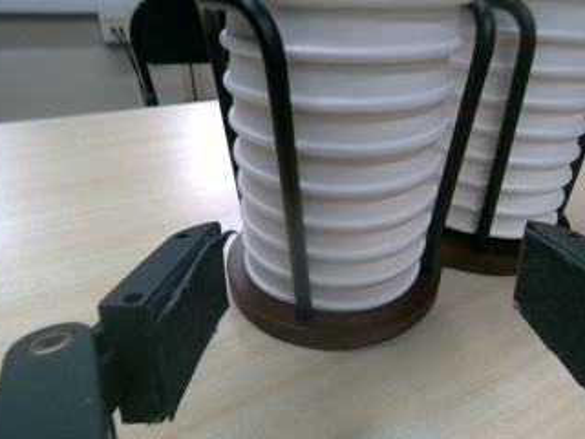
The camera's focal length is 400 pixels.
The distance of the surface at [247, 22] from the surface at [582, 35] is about 13.9 cm.
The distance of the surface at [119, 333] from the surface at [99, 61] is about 157.8 cm.
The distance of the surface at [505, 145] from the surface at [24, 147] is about 38.0 cm.
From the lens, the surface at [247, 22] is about 11.9 cm away.
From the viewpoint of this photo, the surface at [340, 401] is 14.5 cm away.
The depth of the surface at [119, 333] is 6.9 cm.
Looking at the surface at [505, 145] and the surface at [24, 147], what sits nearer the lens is the surface at [505, 145].
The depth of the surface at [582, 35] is 15.3 cm.
